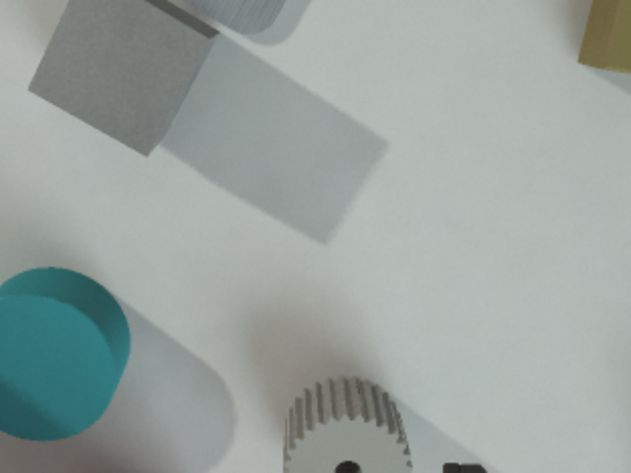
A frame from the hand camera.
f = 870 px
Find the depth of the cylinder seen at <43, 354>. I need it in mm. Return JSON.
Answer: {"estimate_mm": 214}
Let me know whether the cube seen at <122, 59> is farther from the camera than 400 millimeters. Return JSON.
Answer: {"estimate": false}
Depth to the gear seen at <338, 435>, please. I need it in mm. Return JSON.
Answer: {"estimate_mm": 220}
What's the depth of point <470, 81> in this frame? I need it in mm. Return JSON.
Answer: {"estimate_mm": 221}
